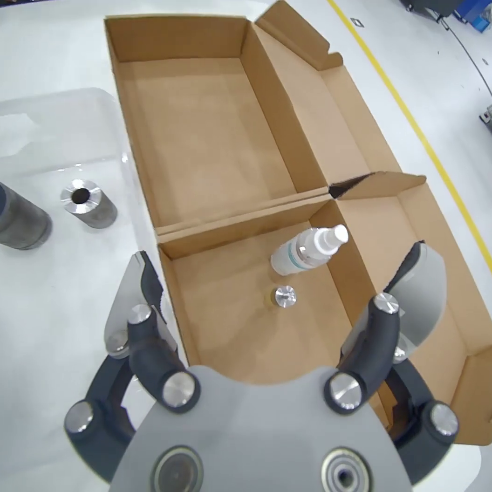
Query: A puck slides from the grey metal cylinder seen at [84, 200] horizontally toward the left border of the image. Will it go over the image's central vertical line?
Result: no
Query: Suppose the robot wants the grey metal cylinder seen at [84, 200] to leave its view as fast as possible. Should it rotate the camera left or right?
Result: right
